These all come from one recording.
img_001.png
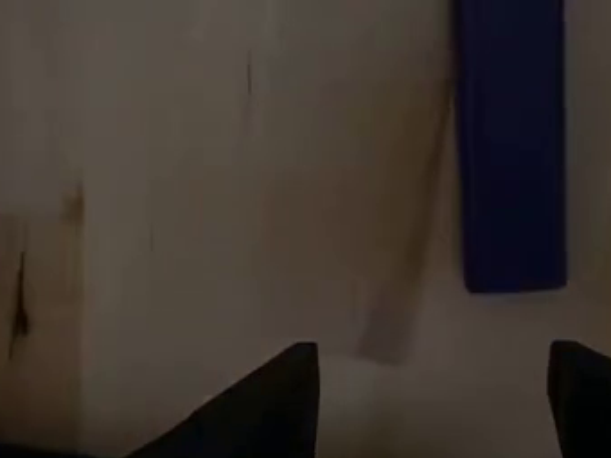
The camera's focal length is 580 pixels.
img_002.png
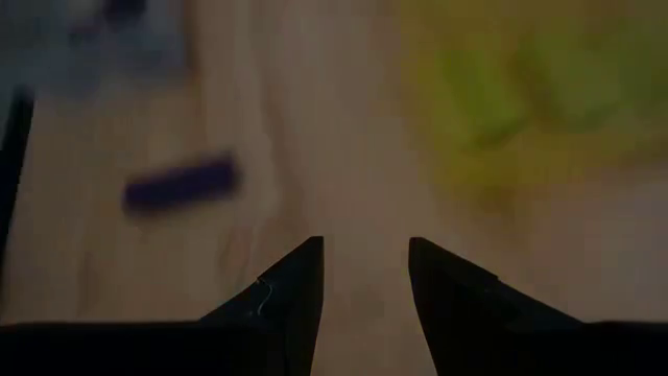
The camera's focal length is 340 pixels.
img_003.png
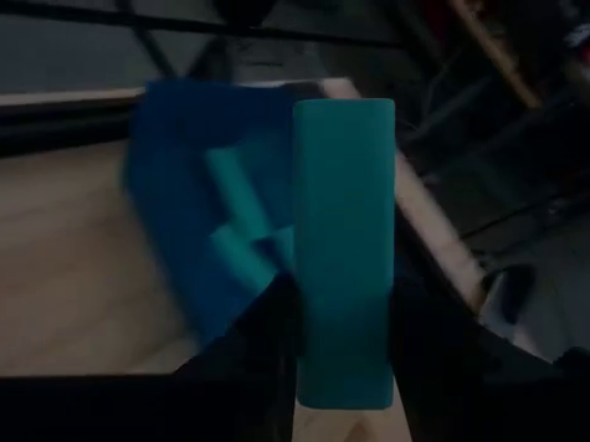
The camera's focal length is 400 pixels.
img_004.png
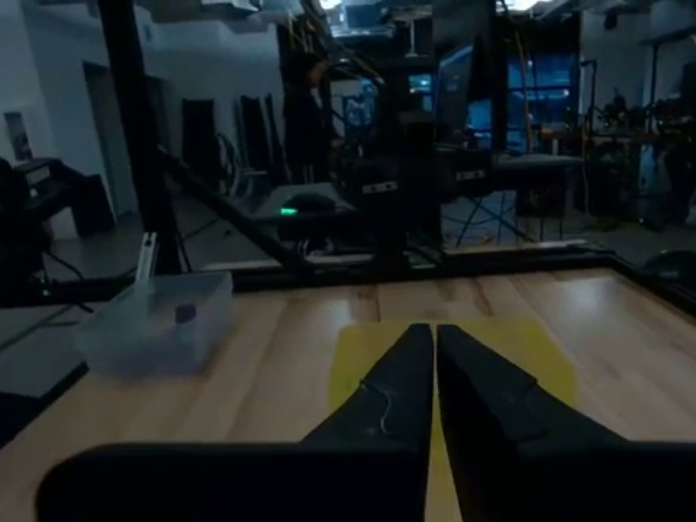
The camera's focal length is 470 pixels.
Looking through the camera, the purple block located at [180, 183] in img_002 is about 24.8 centimetres away.
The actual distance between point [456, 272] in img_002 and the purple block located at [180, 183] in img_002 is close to 22.3 centimetres.
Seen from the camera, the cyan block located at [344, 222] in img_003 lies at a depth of 9.2 centimetres.
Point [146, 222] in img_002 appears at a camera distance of 23.7 centimetres.
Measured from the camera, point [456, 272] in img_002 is 7.8 centimetres away.
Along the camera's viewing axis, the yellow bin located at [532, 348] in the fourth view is 41.1 centimetres out.
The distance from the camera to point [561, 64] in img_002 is 24.4 centimetres.
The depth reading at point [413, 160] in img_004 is 57.8 centimetres.
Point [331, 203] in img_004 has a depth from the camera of 108.2 centimetres.
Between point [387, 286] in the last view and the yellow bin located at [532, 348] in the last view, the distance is 35.6 centimetres.
